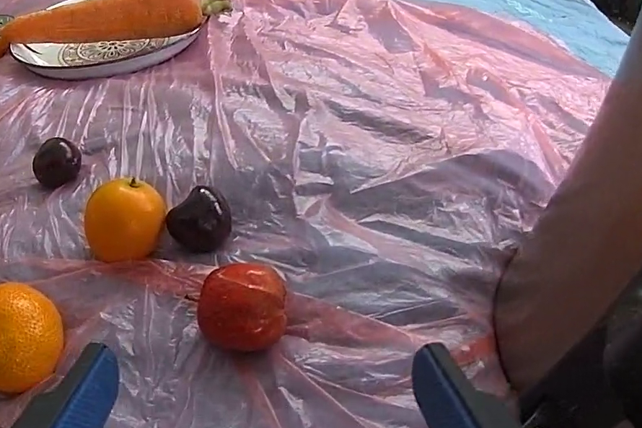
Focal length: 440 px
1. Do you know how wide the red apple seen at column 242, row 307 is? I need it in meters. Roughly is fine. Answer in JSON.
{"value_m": 0.03}
